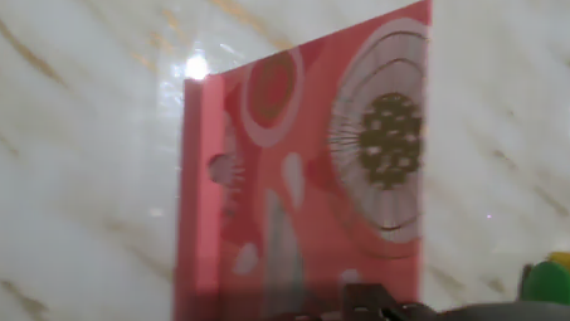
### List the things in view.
A pinkish-red floral item, a marble-look surface, dark gripper-like parts and a partly visible green and yellow object.

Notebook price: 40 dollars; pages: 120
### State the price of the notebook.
40 dollars

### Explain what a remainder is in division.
A remainder is the amount left over when one number doesn't divide evenly by another.

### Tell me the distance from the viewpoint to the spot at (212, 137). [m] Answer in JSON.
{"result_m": 0.405}

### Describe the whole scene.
A flat pinkish-red item with a floral pattern sits against a white marble-look surface with tan veins. Dark parts, probably of the gripper, show along the bottom edge, and something green and yellow is partly visible at the lower right. The picture is somewhat blurry, with a bright glare near the item's upper left corner.

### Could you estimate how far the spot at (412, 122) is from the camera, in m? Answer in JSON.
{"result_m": 0.253}

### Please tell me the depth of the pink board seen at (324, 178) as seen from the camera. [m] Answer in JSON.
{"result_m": 0.306}

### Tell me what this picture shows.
It shows a pinkish-red, flower-patterned flat item against a white, marble-look surface.

